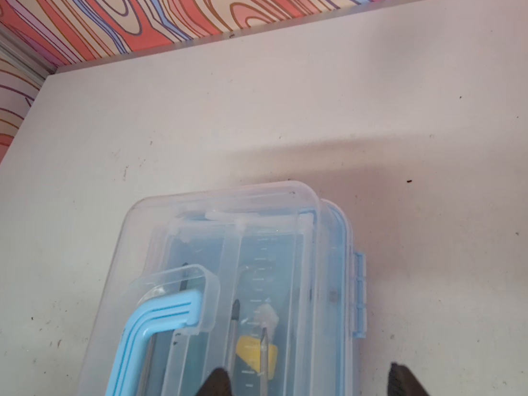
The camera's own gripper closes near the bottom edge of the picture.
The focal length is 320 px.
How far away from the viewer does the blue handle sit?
About 180 millimetres.
